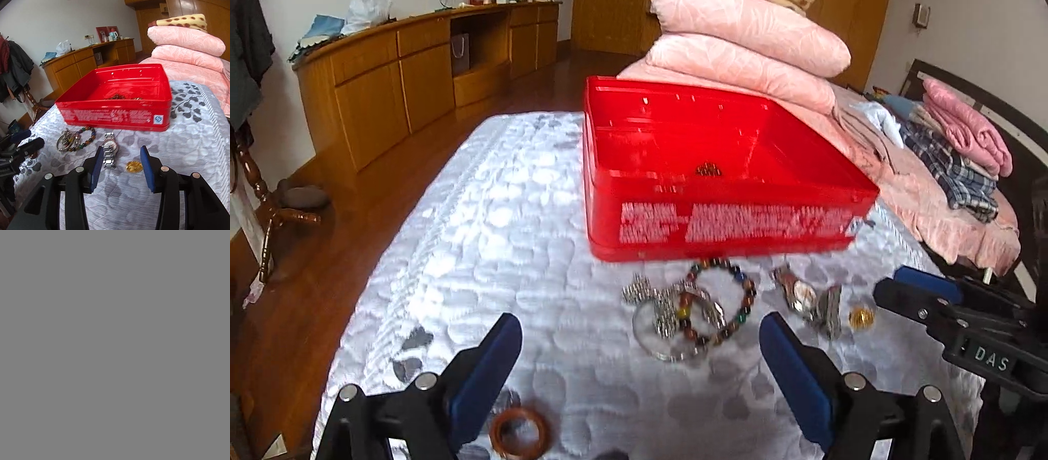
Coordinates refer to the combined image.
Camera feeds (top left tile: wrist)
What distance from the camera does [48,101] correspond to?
146.2 cm

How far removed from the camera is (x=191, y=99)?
0.239 m

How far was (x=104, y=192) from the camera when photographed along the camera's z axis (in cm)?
12.6

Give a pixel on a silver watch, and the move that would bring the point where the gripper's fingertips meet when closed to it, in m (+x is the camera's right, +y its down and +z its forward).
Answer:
(109, 152), offset (-0.018, 0.017, 0.041)

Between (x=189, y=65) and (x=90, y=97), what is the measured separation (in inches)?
29.67

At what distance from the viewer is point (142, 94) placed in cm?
30.3

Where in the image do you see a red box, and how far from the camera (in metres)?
[118, 106], 0.178 metres

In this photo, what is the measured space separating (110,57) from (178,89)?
2.262m

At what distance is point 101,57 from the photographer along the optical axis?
6.198 feet

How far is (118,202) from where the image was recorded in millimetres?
110

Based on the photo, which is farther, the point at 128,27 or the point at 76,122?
the point at 128,27

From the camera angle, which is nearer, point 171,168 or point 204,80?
point 171,168

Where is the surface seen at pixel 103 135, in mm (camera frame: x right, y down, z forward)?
(-24, 41, 212)

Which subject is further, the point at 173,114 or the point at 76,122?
the point at 76,122

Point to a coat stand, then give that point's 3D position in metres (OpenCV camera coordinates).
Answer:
(34, 103), at (-1.181, -0.189, 1.266)

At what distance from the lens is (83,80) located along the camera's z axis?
0.329 m

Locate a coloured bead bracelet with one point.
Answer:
[88, 139]

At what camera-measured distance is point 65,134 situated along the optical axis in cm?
22.5

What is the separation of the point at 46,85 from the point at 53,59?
602 millimetres

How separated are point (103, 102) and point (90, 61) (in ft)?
5.872

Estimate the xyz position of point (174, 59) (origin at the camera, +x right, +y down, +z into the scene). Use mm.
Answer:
(463, -449, 694)
